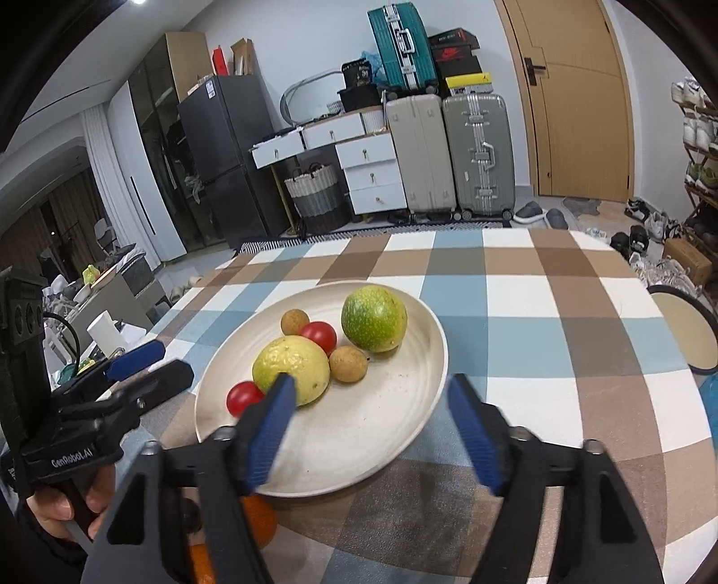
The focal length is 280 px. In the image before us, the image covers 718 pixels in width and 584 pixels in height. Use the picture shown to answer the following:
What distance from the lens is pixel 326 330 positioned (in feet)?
0.72

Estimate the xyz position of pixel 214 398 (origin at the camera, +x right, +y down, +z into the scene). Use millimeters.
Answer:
(-135, 76, 200)

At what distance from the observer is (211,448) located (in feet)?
0.21

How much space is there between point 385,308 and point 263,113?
2347mm

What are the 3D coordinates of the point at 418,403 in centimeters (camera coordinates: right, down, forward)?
(3.0, 6.1, 17.3)

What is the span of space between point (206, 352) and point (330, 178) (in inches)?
69.28

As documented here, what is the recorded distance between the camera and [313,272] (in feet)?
1.24

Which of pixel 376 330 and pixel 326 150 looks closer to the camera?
pixel 376 330

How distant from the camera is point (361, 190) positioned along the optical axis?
1670 mm

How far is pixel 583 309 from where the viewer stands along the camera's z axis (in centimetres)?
19.9

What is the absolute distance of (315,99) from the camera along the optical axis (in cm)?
161.5

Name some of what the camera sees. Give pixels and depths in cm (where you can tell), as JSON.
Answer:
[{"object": "plate", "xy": [359, 440], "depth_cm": 16.4}, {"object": "yellow-green fruit", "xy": [292, 366]}, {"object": "round stool", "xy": [687, 333]}]

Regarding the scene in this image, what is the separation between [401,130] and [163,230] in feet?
9.37

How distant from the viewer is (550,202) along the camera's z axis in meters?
1.55

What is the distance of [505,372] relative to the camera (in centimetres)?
17.9

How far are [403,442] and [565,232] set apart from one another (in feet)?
1.19

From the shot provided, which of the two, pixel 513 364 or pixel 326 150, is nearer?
pixel 513 364

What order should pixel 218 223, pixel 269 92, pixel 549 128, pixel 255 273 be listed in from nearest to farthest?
pixel 255 273 → pixel 549 128 → pixel 269 92 → pixel 218 223
